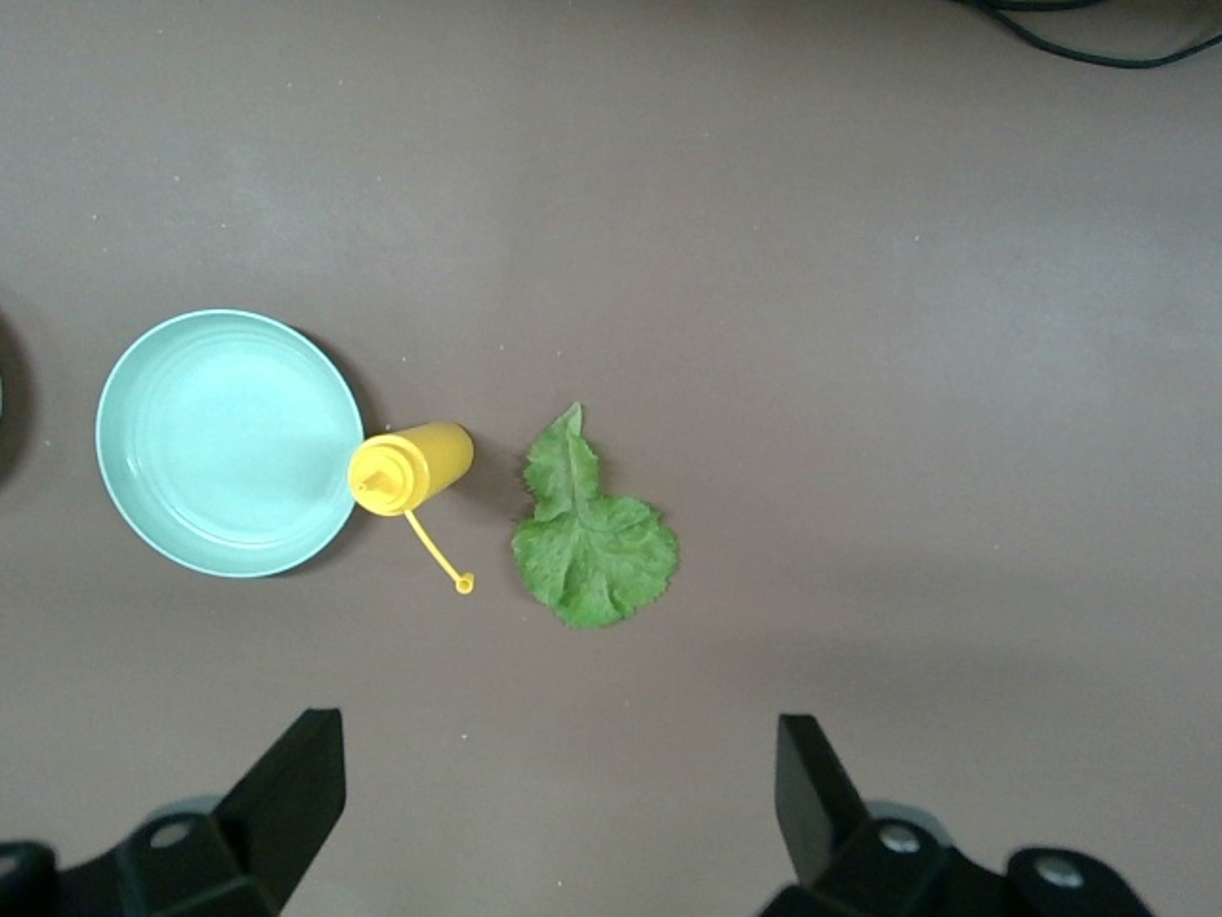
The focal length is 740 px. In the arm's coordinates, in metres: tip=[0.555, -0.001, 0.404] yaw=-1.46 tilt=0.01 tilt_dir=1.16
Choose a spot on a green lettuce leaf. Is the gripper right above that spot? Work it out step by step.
Green lettuce leaf: at (596, 554)
Spot straight below the gripper: (602, 481)
Offset right in the picture ≈ -0.004 m
Offset up in the picture ≈ -0.055 m
Picture right, in the arm's axes = (cos(yaw), sin(yaw)) = (cos(-1.46), sin(-1.46)) = (0.111, -0.994)
Picture up, in the arm's axes = (-sin(yaw), cos(yaw)) = (0.994, 0.111)
Move = offset right · picture right + offset up · picture up = -0.004 · (0.111, -0.994) + (-0.055) · (0.994, 0.111) = (-0.055, -0.002) m
Goal = tip + move = (0.555, -0.001) + (-0.055, -0.002) = (0.500, -0.003) m
Distance to move = √((-0.055)² + (-0.002)²) = 0.055 m
Lined up (within 0.02 m)? 0.055 ≥ 0.02, so no
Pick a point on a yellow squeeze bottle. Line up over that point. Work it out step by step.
Yellow squeeze bottle: at (396, 469)
Spot straight below the gripper: (602, 481)
Offset right in the picture ≈ -0.112 m
Offset up in the picture ≈ 0.029 m
Picture right, in the arm's axes = (cos(yaw), sin(yaw)) = (cos(-1.46), sin(-1.46)) = (0.111, -0.994)
Picture up, in the arm's axes = (-sin(yaw), cos(yaw)) = (0.994, 0.111)
Move = offset right · picture right + offset up · picture up = -0.112 · (0.111, -0.994) + 0.029 · (0.994, 0.111) = (0.016, 0.115) m
Goal = tip + move = (0.555, -0.001) + (0.016, 0.115) = (0.571, 0.114) m
Distance to move = √(0.016² + 0.115²) = 0.116 m
Lined up to begin with (within 0.02 m)? 0.116 ≥ 0.02, so no
